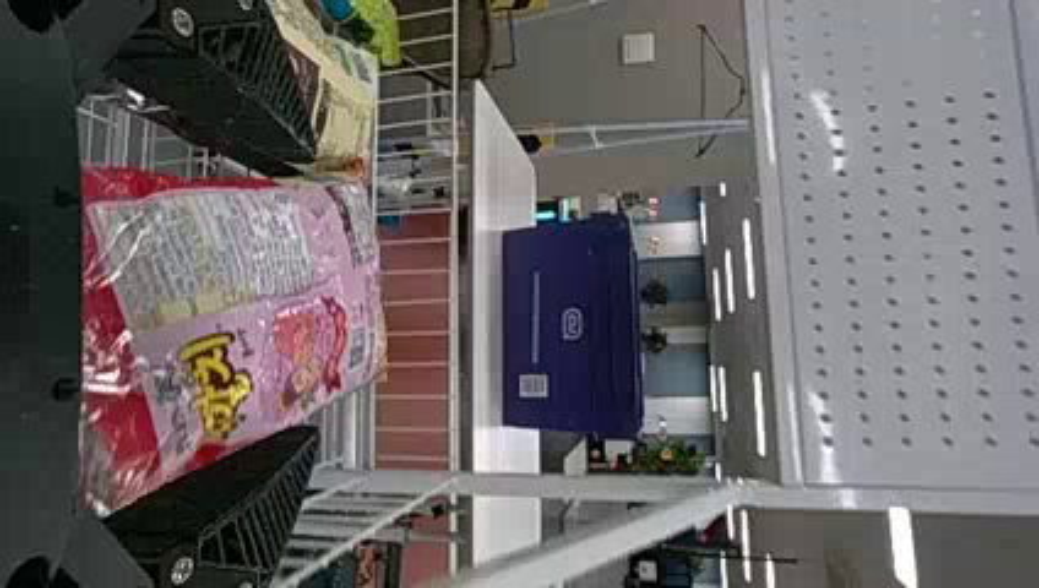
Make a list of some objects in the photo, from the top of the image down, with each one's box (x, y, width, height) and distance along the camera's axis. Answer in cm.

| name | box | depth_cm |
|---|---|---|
| white perforated metal panel | [747, 0, 292, 488] | 38.0 |
| blue box | [502, 216, 142, 223] | 128.3 |

